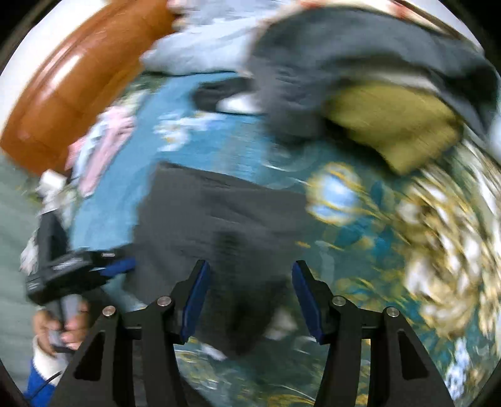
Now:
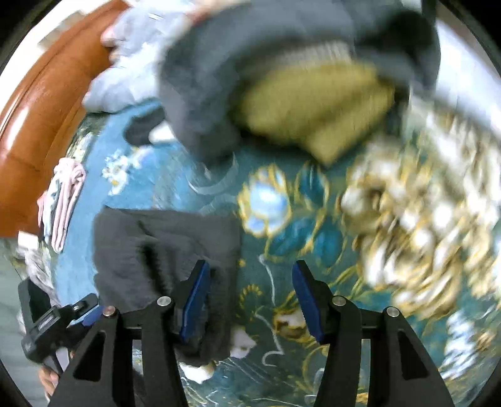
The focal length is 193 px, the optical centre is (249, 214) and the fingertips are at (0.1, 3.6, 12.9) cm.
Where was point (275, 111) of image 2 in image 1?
[363, 114]
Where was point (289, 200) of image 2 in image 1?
[355, 196]
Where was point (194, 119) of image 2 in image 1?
[288, 98]
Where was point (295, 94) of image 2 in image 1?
[385, 106]
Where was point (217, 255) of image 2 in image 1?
[276, 232]
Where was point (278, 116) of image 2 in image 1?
[364, 119]
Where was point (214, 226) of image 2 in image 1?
[282, 204]
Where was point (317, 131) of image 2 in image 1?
[394, 143]
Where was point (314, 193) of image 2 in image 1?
[378, 197]
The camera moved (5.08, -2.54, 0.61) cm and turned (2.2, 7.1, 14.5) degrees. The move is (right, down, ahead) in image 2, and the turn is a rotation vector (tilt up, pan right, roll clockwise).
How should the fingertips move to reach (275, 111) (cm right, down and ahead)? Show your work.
In image 1: (363, 114)
Lens distortion: too large to triangulate
Depth by eye: about 18.1 cm
Right of the camera: about 2.8 cm
Down from the camera: about -10.9 cm
Offset = (right, down, depth) - fingertips = (2.8, -10.9, 18.1) - (0.1, 3.6, 12.9) = (2.7, -14.5, 5.2) cm
Between the fingers? no
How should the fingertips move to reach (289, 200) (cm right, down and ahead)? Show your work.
In image 1: (355, 196)
Lens distortion: too large to triangulate
Depth by eye: about 22.2 cm
Right of the camera = (x - centre x) * depth / focal length = (289 - 249) * 22.2 / 193 = 4.6 cm
Down from the camera = (y - centre y) * depth / focal length = (200 - 214) * 22.2 / 193 = -1.6 cm
Offset = (right, down, depth) - fingertips = (4.6, -1.6, 22.2) - (0.1, 3.6, 12.9) = (4.5, -5.2, 9.3) cm
Between the fingers? no
